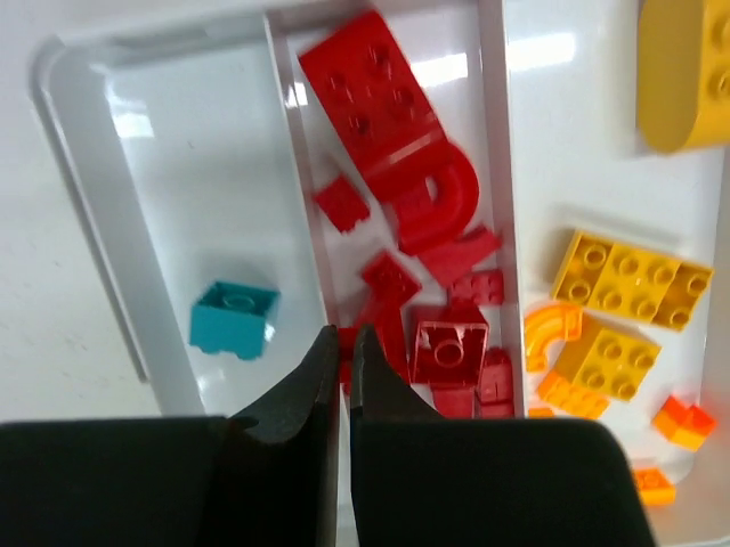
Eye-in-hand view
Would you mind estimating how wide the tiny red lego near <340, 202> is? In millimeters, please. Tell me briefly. Somewhere near 16 millimeters.
